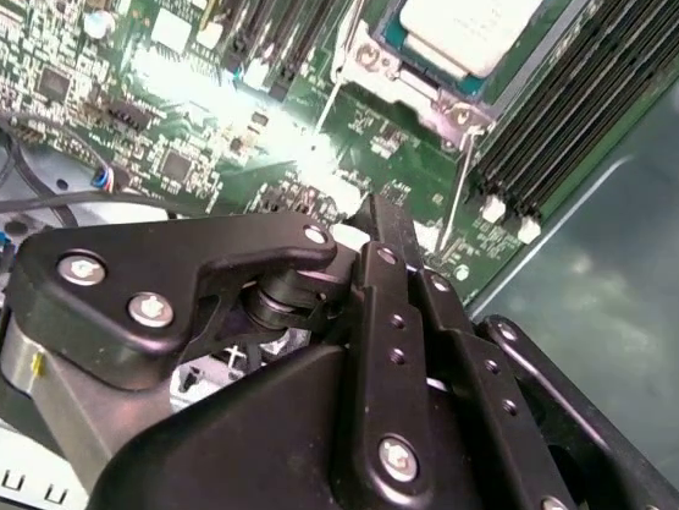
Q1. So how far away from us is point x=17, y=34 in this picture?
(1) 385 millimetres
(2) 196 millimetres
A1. 2

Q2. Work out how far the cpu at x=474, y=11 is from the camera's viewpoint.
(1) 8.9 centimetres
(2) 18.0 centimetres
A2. 2

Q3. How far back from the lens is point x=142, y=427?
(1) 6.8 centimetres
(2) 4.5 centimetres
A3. 1

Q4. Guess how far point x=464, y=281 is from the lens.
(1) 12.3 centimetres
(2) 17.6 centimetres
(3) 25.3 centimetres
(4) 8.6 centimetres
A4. 3

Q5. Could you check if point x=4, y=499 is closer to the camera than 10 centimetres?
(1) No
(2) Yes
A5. 1

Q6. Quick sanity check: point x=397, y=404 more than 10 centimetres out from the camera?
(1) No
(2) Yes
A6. 1

